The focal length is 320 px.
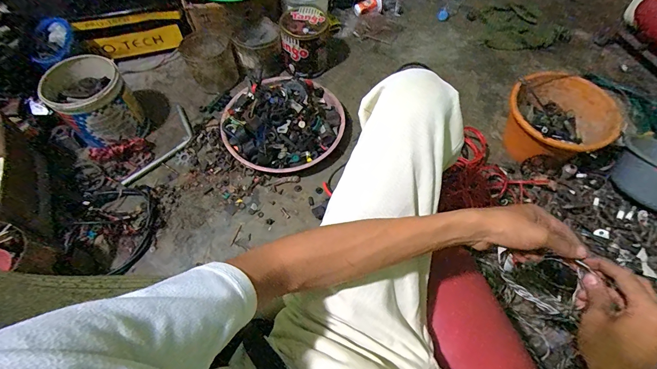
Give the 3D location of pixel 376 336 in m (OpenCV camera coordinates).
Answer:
(0.061, 0.190, 0.406)

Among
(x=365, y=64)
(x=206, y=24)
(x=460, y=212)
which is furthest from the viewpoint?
(x=365, y=64)

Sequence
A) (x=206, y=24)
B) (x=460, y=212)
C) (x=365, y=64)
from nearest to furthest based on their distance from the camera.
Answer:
(x=460, y=212)
(x=206, y=24)
(x=365, y=64)

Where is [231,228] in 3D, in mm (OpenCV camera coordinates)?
(-241, 109, 804)

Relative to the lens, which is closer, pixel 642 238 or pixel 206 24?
pixel 642 238

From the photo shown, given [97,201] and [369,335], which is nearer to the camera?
[369,335]

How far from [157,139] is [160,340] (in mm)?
836

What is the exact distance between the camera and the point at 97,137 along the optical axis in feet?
2.731

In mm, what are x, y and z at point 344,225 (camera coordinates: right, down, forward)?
(18, 47, 367)

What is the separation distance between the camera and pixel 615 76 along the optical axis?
3.373 ft

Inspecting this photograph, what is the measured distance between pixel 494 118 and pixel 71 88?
1.193 m

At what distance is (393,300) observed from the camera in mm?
422

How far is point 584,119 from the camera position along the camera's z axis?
0.808m

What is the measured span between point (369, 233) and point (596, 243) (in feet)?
2.285

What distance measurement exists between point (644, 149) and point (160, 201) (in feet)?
4.006

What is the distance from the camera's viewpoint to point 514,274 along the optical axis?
74.9 cm

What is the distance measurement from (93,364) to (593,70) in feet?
4.552

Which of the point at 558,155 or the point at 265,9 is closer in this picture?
the point at 558,155

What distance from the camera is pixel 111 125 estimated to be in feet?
2.731

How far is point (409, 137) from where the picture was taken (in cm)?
38.7

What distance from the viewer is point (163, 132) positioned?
938mm

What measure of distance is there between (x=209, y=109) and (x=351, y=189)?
2.318ft

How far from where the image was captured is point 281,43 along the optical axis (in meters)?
0.969
